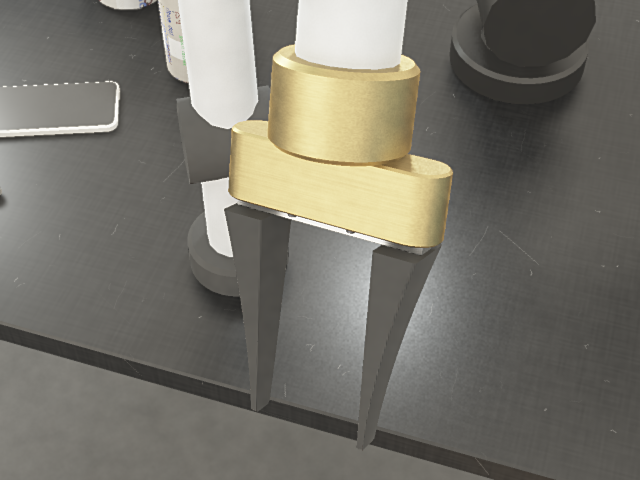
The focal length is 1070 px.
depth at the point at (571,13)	1.013 m
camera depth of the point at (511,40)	1.035 m
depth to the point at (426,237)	0.514 m
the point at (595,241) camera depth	0.969 m
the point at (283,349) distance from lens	0.891 m
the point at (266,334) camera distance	0.588 m
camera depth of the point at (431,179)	0.503 m
